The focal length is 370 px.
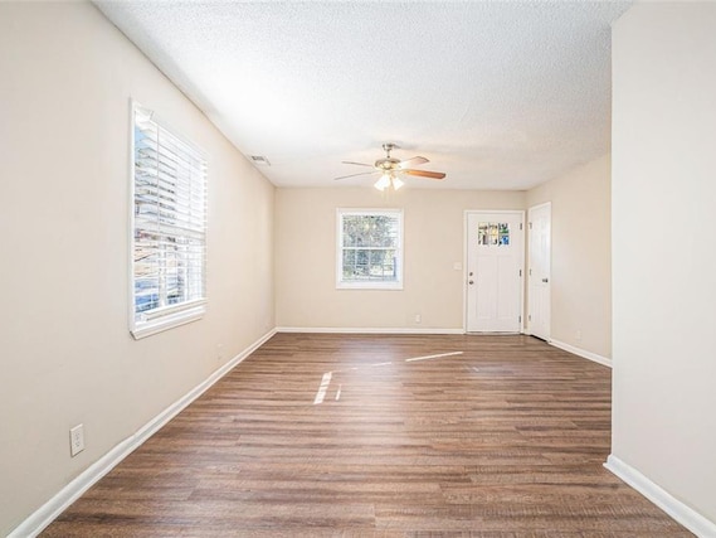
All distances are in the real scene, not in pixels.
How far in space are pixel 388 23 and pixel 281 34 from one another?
598 mm

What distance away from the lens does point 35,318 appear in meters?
1.54

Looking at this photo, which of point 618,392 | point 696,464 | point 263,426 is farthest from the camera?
point 263,426

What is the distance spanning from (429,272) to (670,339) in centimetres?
456

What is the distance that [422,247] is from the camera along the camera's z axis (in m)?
6.17

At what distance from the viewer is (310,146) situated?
157 inches

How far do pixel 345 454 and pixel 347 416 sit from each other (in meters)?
0.56

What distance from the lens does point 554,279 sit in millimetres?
5291

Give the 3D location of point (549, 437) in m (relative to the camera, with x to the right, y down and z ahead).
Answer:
(1.24, 1.09, 2.37)

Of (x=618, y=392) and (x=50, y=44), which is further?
(x=618, y=392)

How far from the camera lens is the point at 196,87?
8.85 feet

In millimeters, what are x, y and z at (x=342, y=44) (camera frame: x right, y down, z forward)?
(-87, -1303, 2142)

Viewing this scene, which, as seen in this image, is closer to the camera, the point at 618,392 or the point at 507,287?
the point at 618,392

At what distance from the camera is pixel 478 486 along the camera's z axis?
184 centimetres

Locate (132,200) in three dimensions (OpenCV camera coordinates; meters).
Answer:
(-1.34, -0.40, 2.20)

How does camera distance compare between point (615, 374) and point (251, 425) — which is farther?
point (251, 425)

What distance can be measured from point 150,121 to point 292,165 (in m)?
2.48

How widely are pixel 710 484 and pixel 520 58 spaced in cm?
234

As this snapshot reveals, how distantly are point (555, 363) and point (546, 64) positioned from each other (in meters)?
3.28

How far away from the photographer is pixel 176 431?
2.46m

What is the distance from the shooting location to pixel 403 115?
312 cm

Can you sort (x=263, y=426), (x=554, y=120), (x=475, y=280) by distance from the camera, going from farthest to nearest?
(x=475, y=280) → (x=554, y=120) → (x=263, y=426)

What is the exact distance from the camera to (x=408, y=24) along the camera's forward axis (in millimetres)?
1961
